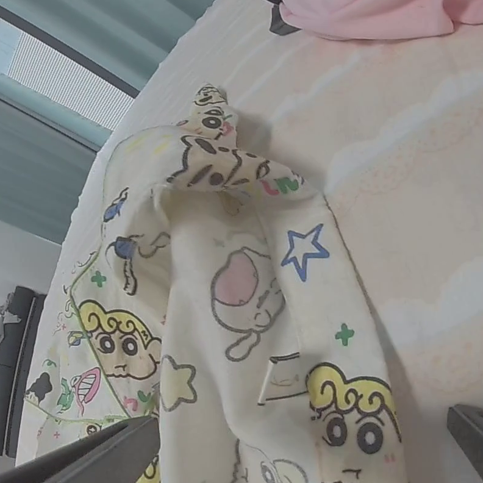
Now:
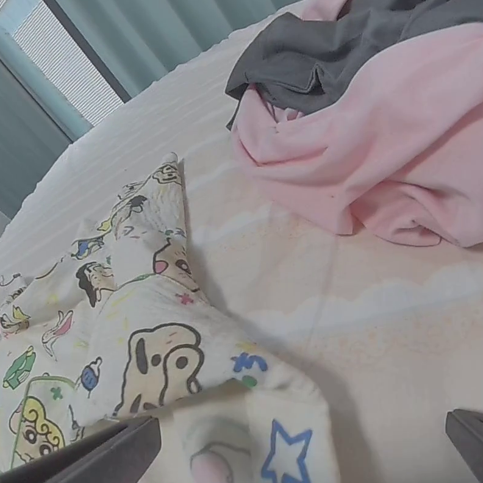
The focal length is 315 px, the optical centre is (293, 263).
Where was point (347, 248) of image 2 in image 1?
[454, 41]
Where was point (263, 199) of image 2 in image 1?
[345, 49]
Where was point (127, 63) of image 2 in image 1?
[127, 59]
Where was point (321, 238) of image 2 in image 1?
[424, 44]
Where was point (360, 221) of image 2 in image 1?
[456, 18]
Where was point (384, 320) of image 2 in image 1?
out of view
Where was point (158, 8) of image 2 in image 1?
out of view
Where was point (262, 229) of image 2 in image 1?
[358, 66]
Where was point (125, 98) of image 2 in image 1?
[136, 94]
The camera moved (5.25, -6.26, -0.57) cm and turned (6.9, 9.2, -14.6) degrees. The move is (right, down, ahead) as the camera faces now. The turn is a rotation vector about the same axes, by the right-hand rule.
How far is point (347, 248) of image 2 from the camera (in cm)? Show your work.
In image 1: (454, 41)
Lens distortion: too large to triangulate
Depth ≈ 15.0 cm
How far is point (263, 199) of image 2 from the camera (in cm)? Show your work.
In image 1: (345, 49)
Lens distortion: too large to triangulate
Depth ≈ 19.9 cm
